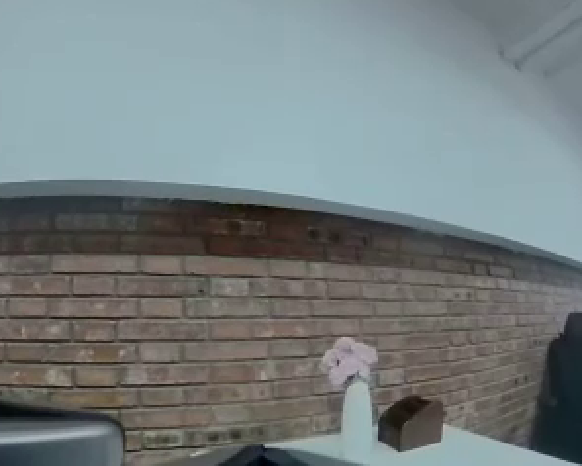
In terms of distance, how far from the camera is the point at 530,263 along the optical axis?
4.555ft

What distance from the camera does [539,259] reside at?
144.7cm

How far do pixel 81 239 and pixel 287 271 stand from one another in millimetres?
573

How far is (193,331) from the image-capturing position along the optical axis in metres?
0.709

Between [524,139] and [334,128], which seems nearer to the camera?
[334,128]

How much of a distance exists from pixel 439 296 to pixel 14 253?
138.5 cm

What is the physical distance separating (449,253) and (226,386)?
987mm

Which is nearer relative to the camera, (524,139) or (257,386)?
(257,386)

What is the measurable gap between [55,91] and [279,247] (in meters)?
0.743

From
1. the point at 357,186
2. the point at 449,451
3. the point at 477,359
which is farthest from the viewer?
the point at 477,359

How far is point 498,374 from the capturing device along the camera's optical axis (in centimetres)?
108.5

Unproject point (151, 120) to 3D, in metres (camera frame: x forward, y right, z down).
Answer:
(0.696, -0.334, -0.291)

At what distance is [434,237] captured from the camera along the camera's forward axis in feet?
3.685

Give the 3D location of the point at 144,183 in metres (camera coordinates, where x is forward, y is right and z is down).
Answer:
(0.658, -0.337, -0.127)

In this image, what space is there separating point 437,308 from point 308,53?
1.000 m

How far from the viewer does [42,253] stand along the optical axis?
0.630 meters

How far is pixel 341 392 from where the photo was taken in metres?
0.800

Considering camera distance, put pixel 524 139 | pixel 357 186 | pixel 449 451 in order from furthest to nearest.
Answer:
pixel 524 139
pixel 357 186
pixel 449 451

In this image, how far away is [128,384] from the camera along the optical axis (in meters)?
0.607

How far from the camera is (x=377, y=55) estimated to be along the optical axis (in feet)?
3.637

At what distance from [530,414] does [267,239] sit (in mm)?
1617

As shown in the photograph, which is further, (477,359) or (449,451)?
(477,359)

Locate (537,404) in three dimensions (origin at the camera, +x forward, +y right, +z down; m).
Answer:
(1.167, 1.372, 0.833)
